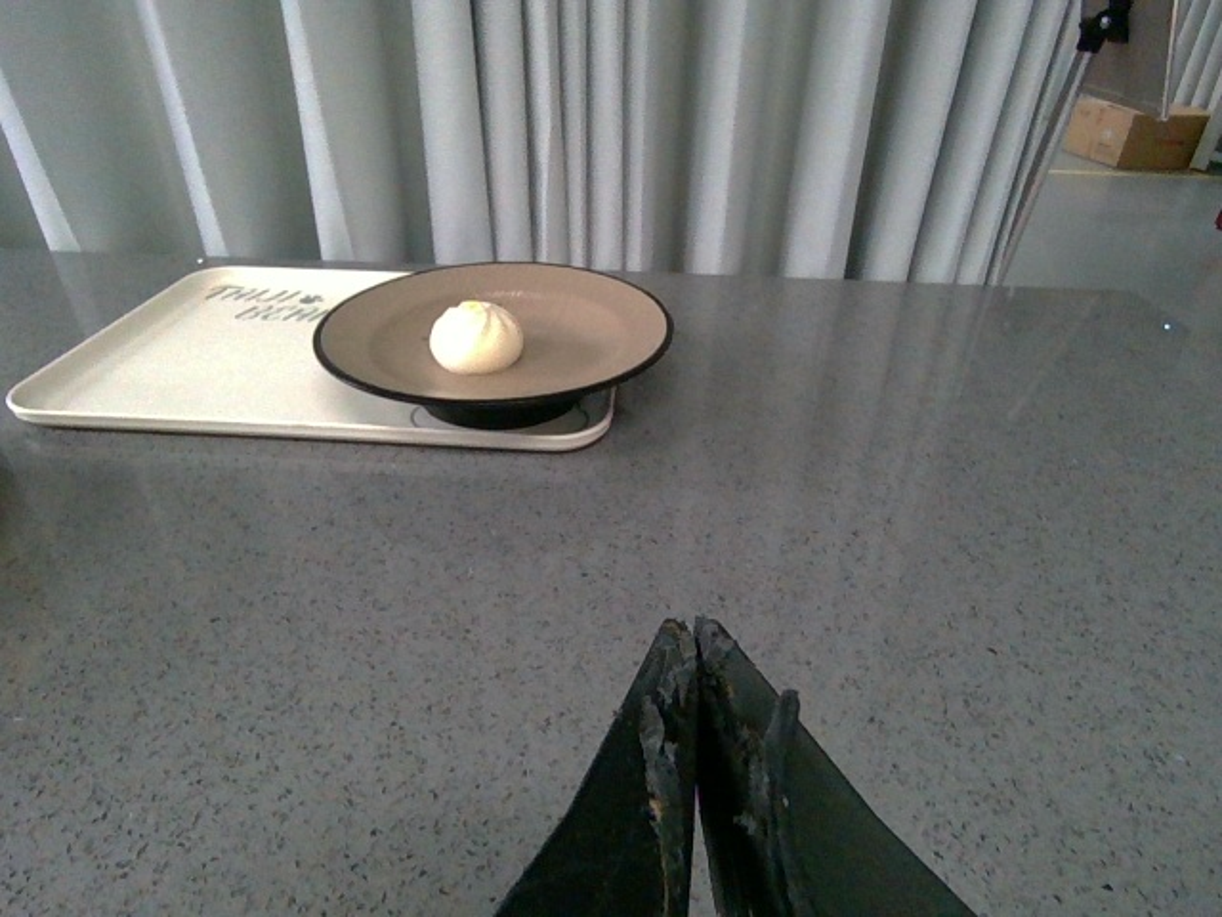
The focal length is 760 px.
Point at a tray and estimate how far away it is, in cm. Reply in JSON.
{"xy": [214, 358], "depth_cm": 55.1}
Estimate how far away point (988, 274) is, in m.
0.743
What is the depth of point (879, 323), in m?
0.645
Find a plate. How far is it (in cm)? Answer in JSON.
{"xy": [596, 329], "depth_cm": 52.4}
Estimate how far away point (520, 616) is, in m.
0.338
